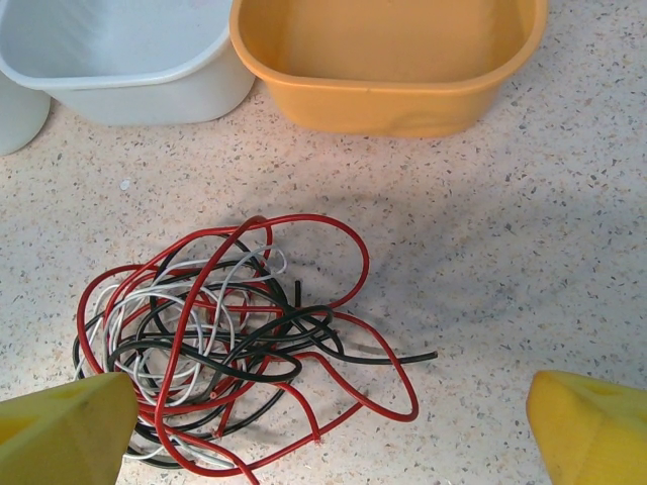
Is the white tub at column 122, row 61 within 400 mm of the gripper's fingertips by straight-line distance?
Answer:
yep
With the orange plastic tub at column 400, row 68 as the goal, is the required motion of the white tub at column 122, row 61 to the left or to the right in the image?
Answer:
right
